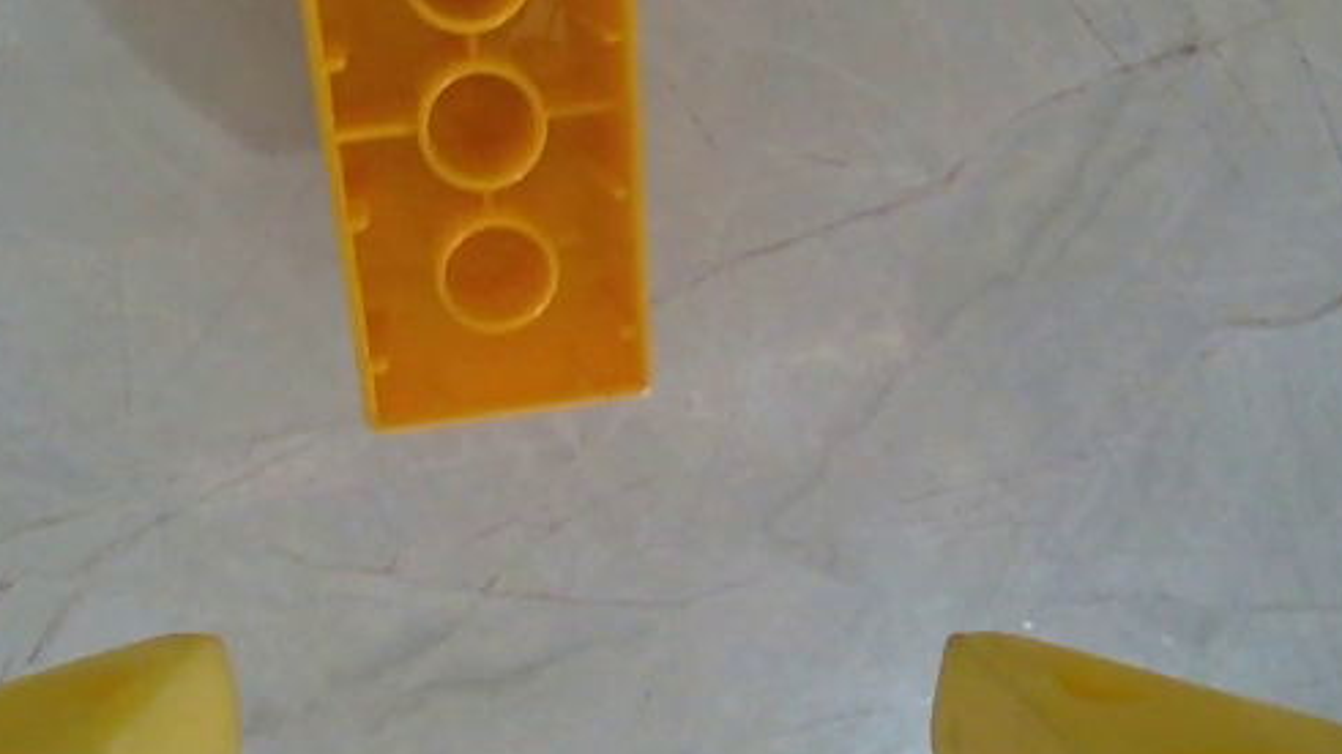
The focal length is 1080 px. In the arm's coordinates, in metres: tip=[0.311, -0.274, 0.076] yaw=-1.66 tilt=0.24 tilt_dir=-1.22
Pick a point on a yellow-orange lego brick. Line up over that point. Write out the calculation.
Yellow-orange lego brick: at (493, 94)
Where the gripper would land: (491, 410)
Error right in the image ~ -0.001 m
Error up in the image ~ 0.046 m
Image right, in the arm's axes = (cos(yaw), sin(yaw)) = (cos(-1.66), sin(-1.66)) = (-0.089, -0.996)
Image up, in the arm's axes = (-sin(yaw), cos(yaw)) = (0.996, -0.089)
Move = error right * image right + error up * image up = -0.001 * (-0.089, -0.996) + 0.046 * (0.996, -0.089) = (0.046, -0.003) m
Goal = tip + move = (0.311, -0.274) + (0.046, -0.003) = (0.357, -0.277) m
Length of the move = sqrt(0.046**2 + (-0.003)**2) = 0.046 m
Lined up already (within 0.02 m)? 0.046 >= 0.02, so no
